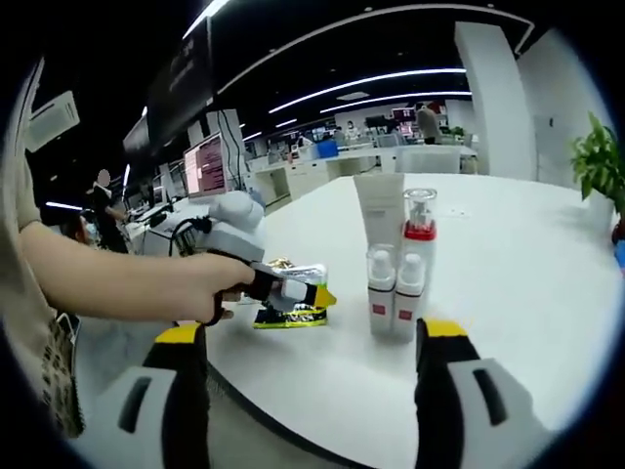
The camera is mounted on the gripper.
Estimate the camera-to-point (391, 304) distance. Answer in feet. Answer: 0.7
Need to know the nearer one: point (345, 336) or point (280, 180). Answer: point (345, 336)
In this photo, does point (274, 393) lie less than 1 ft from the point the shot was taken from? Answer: yes
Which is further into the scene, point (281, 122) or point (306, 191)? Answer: point (281, 122)
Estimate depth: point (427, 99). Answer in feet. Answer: 12.7
